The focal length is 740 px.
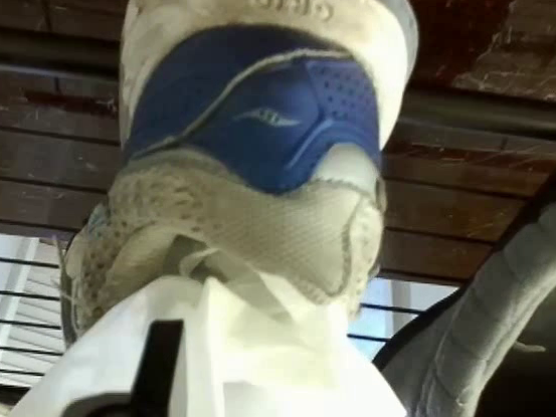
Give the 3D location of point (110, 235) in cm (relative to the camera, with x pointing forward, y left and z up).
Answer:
(19.7, 4.5, -0.7)

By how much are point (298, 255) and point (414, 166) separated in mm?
342

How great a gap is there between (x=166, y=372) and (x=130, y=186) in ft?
0.239

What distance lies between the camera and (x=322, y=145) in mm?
177

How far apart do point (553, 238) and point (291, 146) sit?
122mm

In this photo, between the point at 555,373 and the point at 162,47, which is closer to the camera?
the point at 162,47

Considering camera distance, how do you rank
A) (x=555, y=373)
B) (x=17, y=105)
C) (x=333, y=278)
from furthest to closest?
1. (x=17, y=105)
2. (x=555, y=373)
3. (x=333, y=278)

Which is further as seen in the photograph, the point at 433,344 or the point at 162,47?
the point at 433,344

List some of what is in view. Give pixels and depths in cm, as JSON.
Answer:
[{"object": "grey slipper", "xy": [510, 297], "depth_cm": 26.8}]

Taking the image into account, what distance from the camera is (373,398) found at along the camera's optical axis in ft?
0.675

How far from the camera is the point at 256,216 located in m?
0.171

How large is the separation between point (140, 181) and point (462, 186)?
1.185ft

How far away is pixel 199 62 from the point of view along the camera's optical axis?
0.623 ft

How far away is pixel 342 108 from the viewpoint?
7.35 inches

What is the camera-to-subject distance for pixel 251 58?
184 mm

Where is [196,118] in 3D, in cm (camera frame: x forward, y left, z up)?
(18.2, 2.0, 2.2)

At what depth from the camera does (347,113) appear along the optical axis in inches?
7.39

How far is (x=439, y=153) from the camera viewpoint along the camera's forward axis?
1.597 feet
